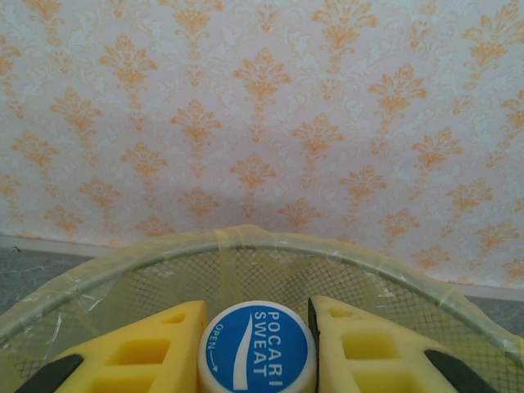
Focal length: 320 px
Prompt: Give the pixel coordinates of the cap.
Response: x=257, y=350

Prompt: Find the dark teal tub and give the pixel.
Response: not in view

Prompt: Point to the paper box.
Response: no paper box in this image

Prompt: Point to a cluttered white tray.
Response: cluttered white tray not found

